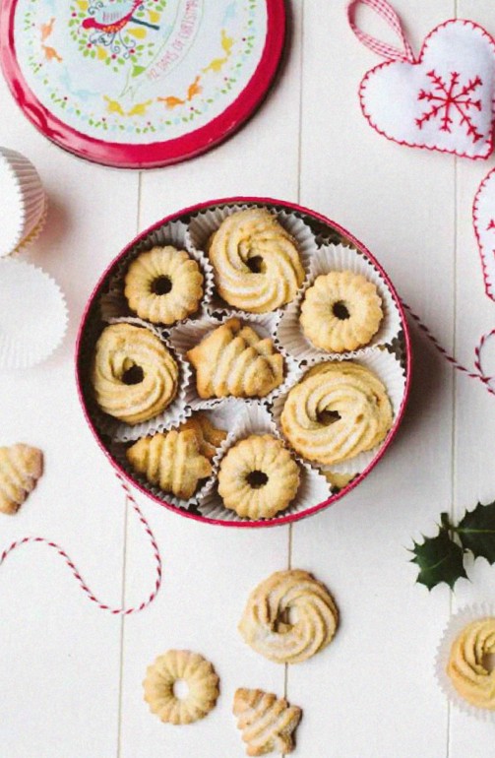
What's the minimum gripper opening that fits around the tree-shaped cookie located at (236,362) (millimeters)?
43 mm.
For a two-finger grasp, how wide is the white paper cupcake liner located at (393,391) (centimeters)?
7.5 cm.
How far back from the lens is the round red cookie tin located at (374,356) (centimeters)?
90.1 cm.
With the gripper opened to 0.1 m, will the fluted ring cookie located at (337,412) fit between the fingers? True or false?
True.
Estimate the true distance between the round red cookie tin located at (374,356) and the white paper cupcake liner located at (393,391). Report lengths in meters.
0.023 m.
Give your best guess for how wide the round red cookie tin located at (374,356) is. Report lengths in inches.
7.5 in.
